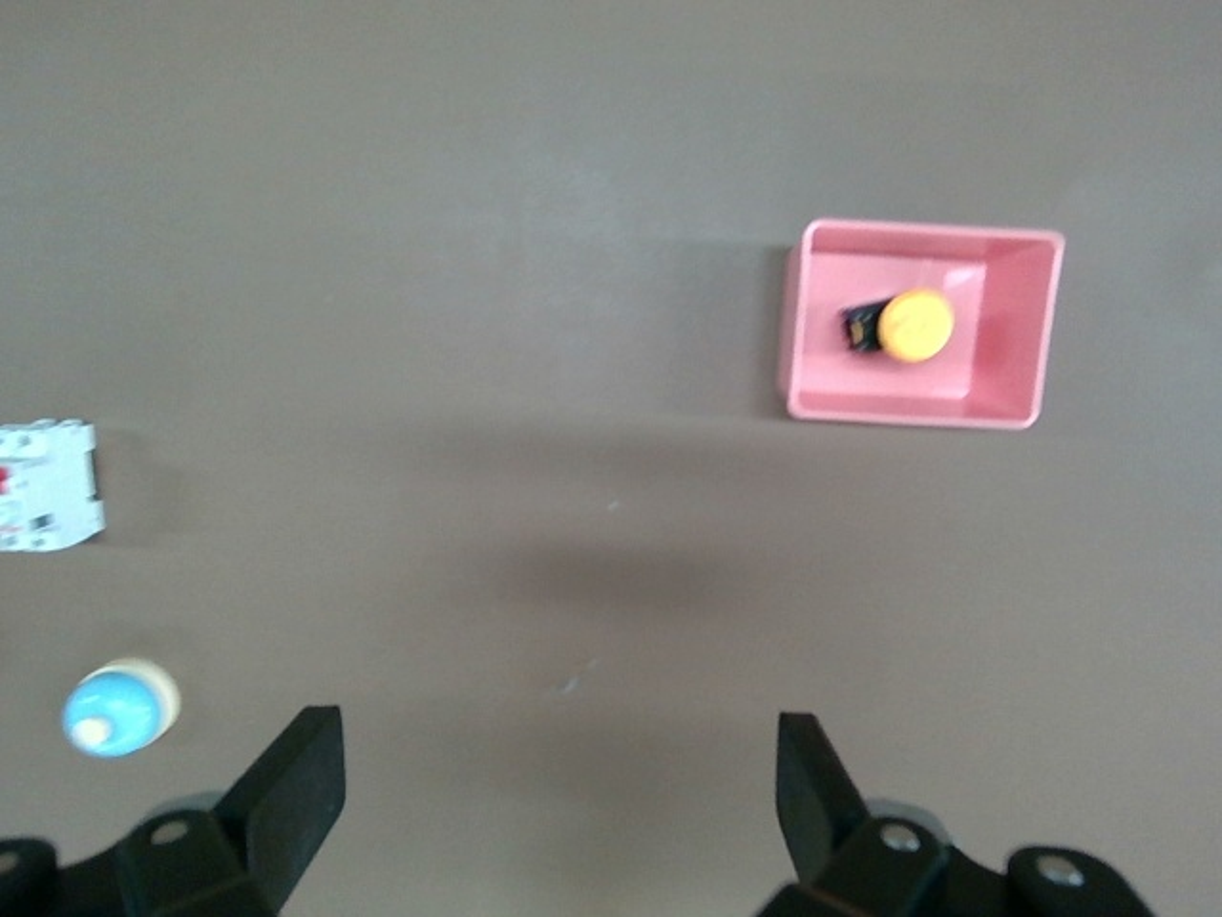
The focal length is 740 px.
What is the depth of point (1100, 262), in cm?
47.6
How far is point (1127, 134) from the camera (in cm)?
46.2
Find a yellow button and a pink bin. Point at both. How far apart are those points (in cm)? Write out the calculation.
Yellow button: pixel (919, 319), depth ≈ 40.2 cm
Pink bin: pixel (999, 276), depth ≈ 45.8 cm
Difference across the image ≈ 8.3 cm
Depth difference = 45.8 − 40.2 = 5.6 cm
Distance = √(difference across the image² + depth difference²) = √(8.3² + 5.6²) = 10.0 cm
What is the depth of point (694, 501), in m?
0.504
